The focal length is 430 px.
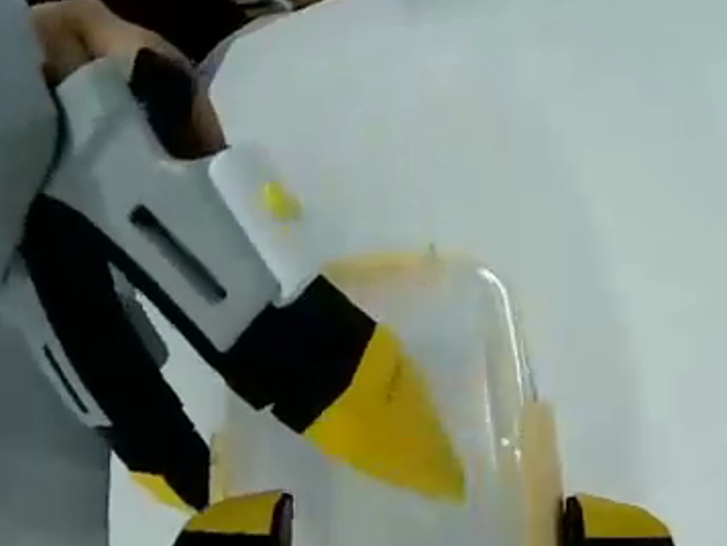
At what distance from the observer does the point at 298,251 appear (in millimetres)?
86

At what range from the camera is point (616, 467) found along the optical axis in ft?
0.483

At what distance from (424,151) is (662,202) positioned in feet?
0.508

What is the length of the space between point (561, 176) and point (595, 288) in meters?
0.076

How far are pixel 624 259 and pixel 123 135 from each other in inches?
8.49

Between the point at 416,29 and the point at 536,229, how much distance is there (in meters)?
0.267

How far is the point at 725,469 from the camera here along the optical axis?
0.402 feet

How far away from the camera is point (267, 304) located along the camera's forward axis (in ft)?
0.277

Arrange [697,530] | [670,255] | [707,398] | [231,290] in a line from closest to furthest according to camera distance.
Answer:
1. [231,290]
2. [697,530]
3. [707,398]
4. [670,255]

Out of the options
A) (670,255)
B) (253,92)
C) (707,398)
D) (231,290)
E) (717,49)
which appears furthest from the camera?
(253,92)

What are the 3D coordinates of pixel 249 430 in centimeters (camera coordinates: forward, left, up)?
(22.7, 6.7, -8.8)

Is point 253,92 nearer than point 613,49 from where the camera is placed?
No

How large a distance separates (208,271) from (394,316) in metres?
0.153

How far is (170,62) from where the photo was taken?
0.085 metres

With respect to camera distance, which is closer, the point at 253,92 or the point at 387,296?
the point at 387,296

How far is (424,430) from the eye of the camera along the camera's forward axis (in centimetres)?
9.7

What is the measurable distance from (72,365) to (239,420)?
139 millimetres

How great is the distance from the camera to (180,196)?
0.253ft

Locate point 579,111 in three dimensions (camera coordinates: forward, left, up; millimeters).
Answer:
(247, -141, 111)

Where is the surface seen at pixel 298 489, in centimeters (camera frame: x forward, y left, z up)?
(20.0, 3.6, -11.1)

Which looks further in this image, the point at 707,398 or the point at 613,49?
the point at 613,49

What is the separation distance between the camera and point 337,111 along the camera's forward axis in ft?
1.116

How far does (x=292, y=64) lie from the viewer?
0.424m
